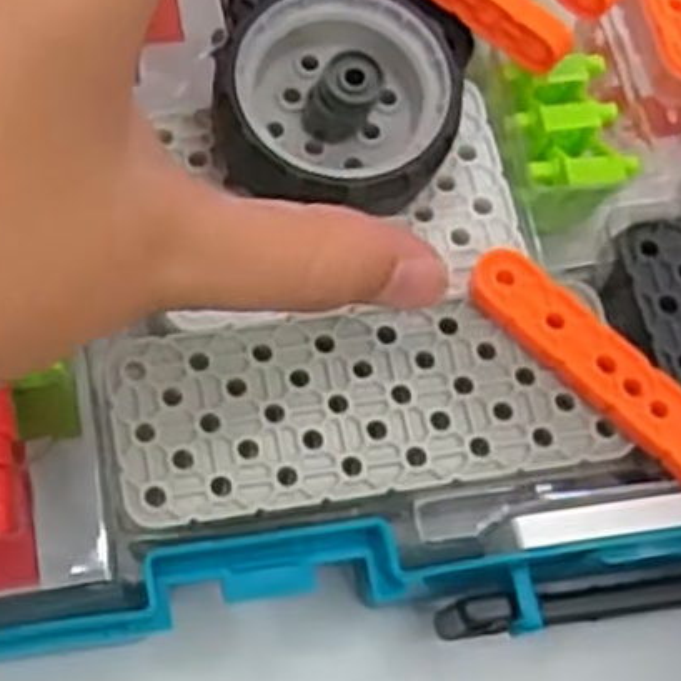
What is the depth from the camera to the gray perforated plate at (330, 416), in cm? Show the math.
Edges: (119, 506), (614, 430)
Real size across the line of sight ~ 9.7 cm
Size in the image = sqrt((614 - 119)**2 + (506 - 430)**2) = 501 px
Focal length ~ 1240 px
Distance from the camera = focal length * real size / size in the image = 1240 * 9.7 / 501 = 24.0 cm
